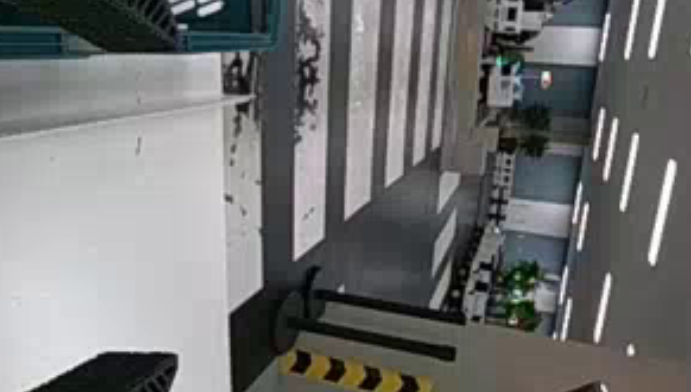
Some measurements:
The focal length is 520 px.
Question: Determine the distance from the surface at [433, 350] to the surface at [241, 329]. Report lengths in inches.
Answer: ~34.8 inches.

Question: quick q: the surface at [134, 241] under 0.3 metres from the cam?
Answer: No.

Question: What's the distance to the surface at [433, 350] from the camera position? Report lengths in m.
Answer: ~2.376 metres.

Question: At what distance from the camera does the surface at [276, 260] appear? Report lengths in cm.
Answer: ~252.0 centimetres.

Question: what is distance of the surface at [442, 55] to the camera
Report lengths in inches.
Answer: ~228.8 inches.

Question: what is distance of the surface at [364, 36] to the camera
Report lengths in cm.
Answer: ~328.5 centimetres.

